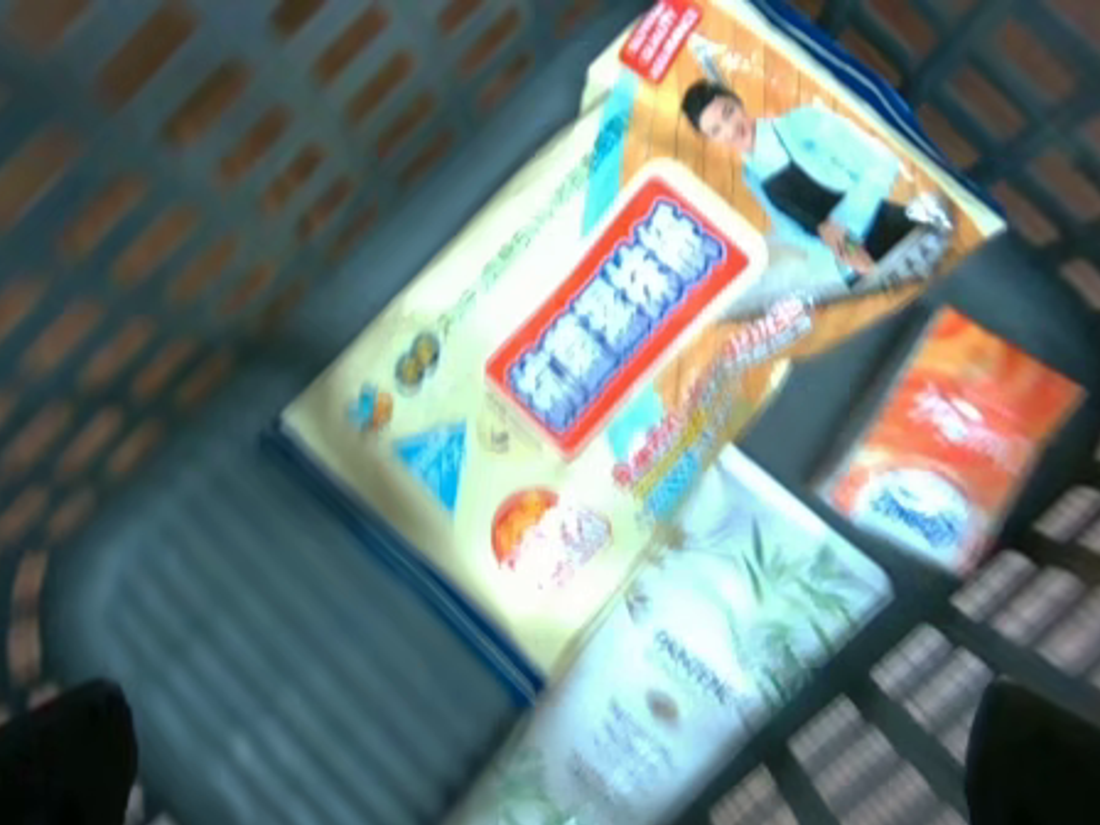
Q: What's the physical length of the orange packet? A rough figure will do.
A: It's 3 inches long.
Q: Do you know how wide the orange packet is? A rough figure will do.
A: 2 inches wide.
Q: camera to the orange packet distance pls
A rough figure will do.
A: The camera is 10 inches from the orange packet.
